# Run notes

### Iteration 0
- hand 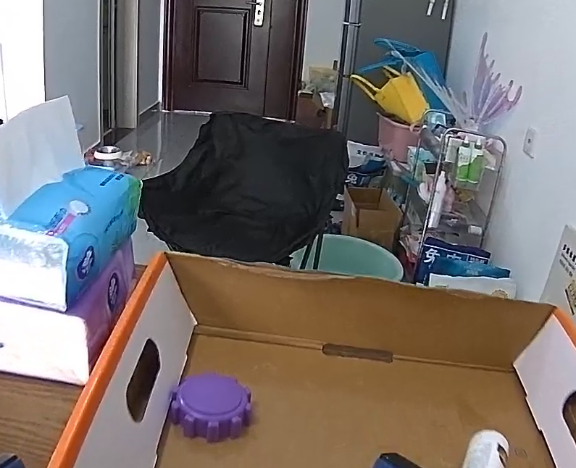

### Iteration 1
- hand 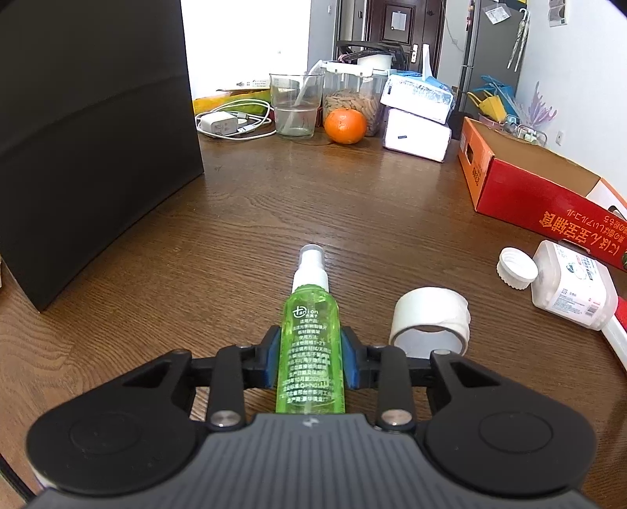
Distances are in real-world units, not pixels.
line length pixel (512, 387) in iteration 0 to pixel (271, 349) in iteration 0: 207 mm.

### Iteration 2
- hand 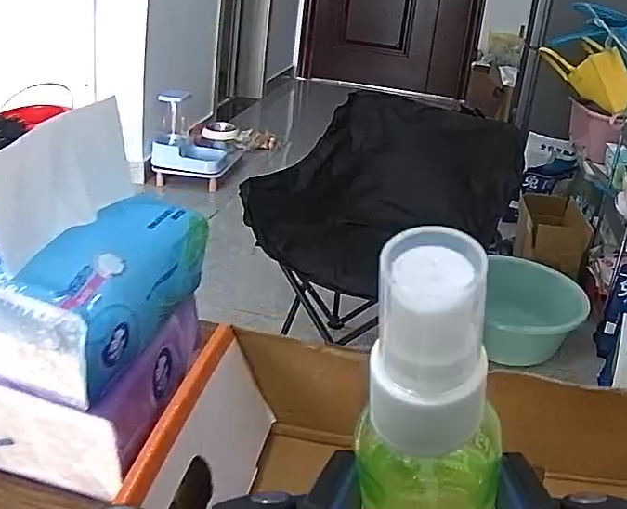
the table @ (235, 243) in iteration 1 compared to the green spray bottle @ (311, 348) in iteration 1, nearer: The green spray bottle.
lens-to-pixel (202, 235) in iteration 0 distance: 1457 mm.
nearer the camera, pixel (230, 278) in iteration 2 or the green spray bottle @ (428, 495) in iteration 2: The green spray bottle @ (428, 495) in iteration 2.
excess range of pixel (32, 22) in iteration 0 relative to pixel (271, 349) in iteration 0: 1835 mm.
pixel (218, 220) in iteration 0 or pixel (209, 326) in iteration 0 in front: Pixel (209, 326) in iteration 0.
